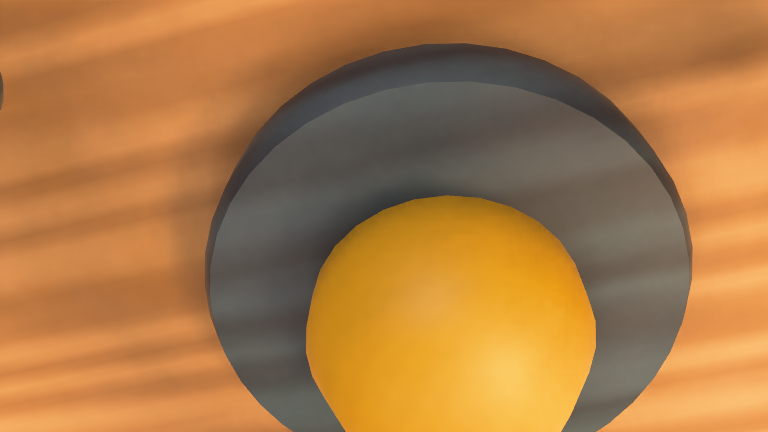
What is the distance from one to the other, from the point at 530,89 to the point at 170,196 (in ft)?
0.248

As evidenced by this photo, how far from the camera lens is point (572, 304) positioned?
0.118 m

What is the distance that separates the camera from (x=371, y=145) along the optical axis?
123mm

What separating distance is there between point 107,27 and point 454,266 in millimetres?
77

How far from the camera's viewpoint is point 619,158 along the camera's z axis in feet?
0.405

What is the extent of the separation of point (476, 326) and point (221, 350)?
0.258 ft

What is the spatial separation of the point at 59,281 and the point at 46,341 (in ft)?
0.059

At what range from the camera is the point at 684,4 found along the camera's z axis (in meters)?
0.127

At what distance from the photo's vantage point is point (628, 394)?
14.9 centimetres

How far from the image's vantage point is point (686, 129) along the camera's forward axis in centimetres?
13.8

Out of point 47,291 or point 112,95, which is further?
point 47,291

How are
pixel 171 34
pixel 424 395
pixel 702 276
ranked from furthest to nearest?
pixel 702 276
pixel 171 34
pixel 424 395

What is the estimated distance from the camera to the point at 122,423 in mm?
178

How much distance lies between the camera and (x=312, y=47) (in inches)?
5.19

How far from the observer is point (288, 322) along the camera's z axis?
0.140m

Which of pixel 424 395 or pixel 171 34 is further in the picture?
pixel 171 34

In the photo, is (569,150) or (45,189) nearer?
(569,150)

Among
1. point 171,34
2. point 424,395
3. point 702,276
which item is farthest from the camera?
point 702,276

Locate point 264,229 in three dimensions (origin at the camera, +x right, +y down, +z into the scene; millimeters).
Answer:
(-22, 2, 131)

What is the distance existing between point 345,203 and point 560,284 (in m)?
0.039

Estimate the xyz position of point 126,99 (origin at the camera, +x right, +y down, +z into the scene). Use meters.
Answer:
(-0.049, -0.022, 0.138)

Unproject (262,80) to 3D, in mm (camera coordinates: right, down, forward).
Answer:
(-23, -25, 135)
